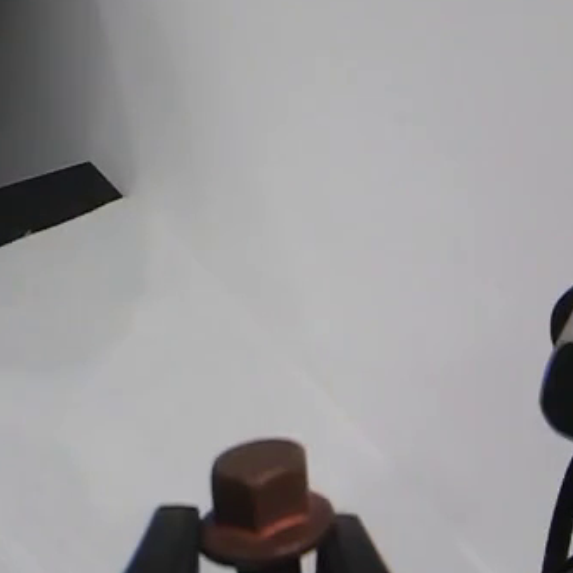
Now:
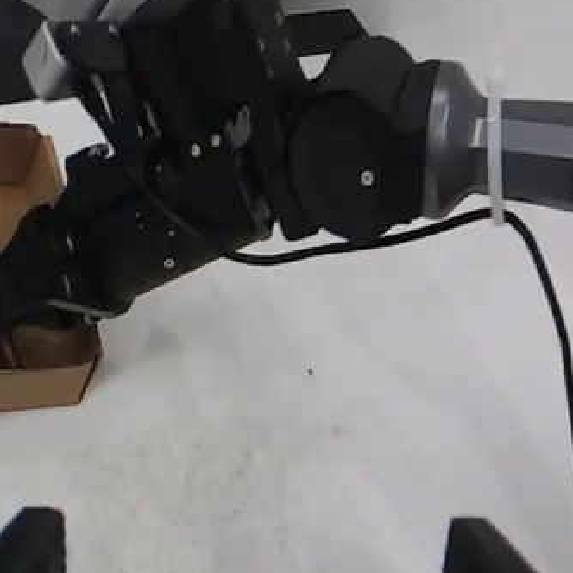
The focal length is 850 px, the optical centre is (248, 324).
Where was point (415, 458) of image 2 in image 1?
out of view
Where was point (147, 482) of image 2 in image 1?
out of view
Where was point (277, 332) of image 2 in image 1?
[71, 553]
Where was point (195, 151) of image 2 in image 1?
moved
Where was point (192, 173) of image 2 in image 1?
moved
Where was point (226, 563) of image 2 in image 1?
out of view
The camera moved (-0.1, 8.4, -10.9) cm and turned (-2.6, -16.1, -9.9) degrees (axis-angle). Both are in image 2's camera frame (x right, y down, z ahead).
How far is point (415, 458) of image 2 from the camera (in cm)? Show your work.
In image 1: out of view, so can't triangulate
Estimated depth ≈ 53.8 cm
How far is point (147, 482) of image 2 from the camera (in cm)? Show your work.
In image 1: out of view, so can't triangulate
Estimated depth ≈ 45.7 cm
